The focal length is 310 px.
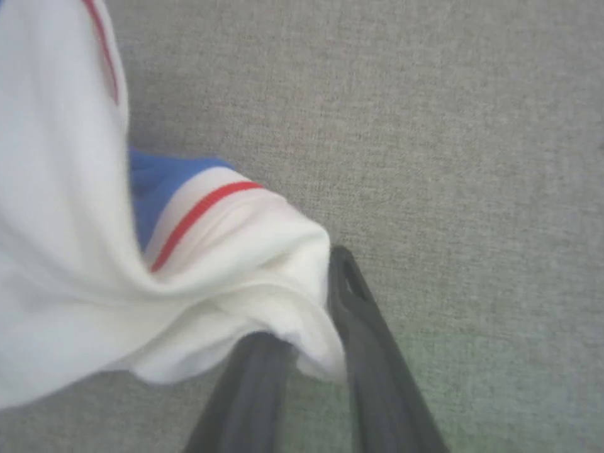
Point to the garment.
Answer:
(59, 220)

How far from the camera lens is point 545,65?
10.6 cm

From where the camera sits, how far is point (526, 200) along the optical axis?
9.8 centimetres

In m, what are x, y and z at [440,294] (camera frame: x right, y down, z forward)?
(0.042, 0.021, 0.094)

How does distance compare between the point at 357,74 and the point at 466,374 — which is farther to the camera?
the point at 357,74

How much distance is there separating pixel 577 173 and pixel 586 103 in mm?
27

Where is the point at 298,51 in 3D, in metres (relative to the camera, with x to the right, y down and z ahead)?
(-0.001, -0.065, 0.115)

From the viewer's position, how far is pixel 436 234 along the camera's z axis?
9.7 centimetres

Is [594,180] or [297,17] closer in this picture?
[594,180]

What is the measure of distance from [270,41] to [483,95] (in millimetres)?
79

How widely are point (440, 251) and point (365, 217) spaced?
25 mm

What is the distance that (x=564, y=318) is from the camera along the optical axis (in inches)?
3.57

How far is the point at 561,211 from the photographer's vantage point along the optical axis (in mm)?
96

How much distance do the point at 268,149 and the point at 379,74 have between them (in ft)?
0.159

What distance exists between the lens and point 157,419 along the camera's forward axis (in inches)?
3.76

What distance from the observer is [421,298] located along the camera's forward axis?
0.310 feet

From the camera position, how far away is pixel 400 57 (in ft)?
0.366

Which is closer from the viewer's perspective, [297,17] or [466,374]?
[466,374]
